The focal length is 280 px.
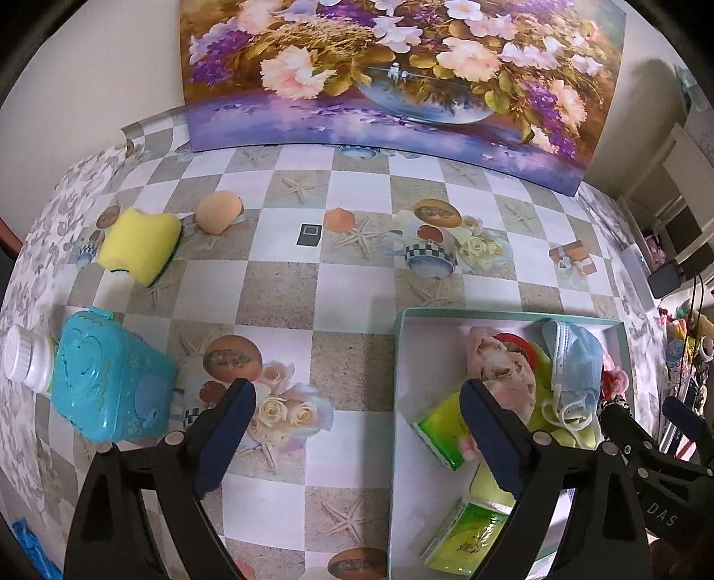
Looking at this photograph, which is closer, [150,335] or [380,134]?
[150,335]

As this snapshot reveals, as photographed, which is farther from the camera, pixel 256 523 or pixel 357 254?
pixel 357 254

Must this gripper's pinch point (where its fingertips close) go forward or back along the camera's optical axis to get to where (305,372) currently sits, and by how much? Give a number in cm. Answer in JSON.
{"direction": "forward", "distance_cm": 7.2}

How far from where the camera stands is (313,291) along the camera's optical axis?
227 millimetres

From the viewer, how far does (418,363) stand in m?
0.207

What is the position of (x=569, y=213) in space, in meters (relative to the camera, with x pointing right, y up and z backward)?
(0.318, 0.139, -0.299)

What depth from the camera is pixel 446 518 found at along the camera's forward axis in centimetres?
16.1

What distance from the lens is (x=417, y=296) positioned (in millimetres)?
232

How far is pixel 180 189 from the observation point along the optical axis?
0.265 metres

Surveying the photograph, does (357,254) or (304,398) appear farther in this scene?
(357,254)

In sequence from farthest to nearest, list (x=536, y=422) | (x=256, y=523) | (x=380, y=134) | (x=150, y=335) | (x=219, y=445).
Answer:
(x=380, y=134) > (x=150, y=335) > (x=536, y=422) > (x=256, y=523) > (x=219, y=445)

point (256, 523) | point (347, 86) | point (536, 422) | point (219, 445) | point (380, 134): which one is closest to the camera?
point (219, 445)

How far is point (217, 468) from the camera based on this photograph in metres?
0.070

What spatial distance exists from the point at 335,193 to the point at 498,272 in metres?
0.187

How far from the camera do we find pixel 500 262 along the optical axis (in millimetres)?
253

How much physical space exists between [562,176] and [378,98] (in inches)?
11.65

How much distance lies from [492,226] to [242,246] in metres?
0.262

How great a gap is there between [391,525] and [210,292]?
0.241m

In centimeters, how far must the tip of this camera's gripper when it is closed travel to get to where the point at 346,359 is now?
7.8

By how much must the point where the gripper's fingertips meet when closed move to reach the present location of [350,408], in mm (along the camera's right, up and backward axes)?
(-4, -41, -64)

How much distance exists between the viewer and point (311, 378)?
0.201 metres

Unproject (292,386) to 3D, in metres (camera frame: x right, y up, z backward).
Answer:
(-0.048, -0.060, -0.198)

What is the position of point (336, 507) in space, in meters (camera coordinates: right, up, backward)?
(-0.015, -0.150, -0.164)

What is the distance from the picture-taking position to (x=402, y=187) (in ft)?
0.914

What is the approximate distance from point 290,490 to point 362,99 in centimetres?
39.3

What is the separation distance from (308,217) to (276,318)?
0.348 feet

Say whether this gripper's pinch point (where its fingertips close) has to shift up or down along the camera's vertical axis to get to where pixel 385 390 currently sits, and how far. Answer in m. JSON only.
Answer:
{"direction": "down", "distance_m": 0.029}
